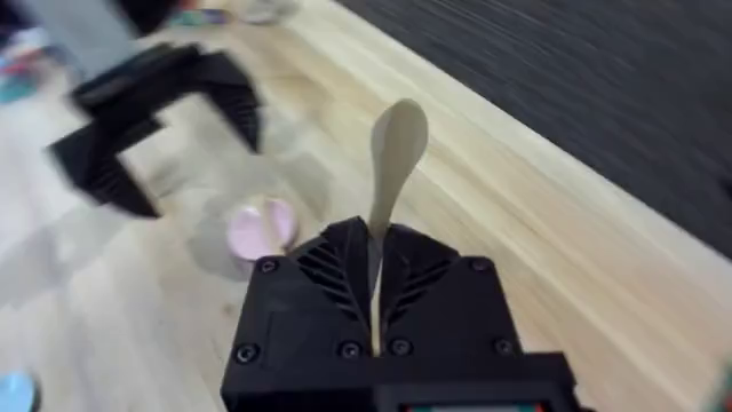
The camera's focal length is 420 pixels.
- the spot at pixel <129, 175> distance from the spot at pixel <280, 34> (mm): 414
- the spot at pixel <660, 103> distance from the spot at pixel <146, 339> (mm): 1724
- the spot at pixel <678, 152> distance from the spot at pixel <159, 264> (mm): 1569
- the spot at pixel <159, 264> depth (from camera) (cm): 50
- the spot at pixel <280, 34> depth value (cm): 68
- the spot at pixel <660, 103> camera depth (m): 1.50
